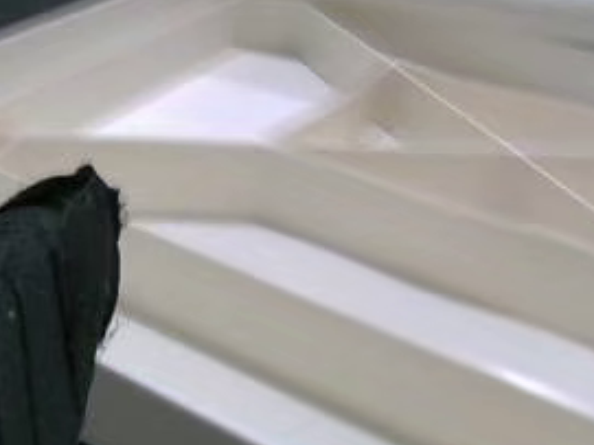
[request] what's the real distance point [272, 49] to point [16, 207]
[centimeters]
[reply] My estimate is 35.9 centimeters.
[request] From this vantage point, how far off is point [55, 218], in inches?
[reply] 3.5 inches.
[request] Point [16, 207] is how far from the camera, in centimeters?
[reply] That's 9.2 centimeters.
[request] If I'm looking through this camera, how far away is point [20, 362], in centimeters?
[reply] I'd estimate 7.7 centimeters.
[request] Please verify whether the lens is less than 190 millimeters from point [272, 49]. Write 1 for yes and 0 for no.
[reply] 0
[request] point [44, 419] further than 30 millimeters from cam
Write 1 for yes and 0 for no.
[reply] 1
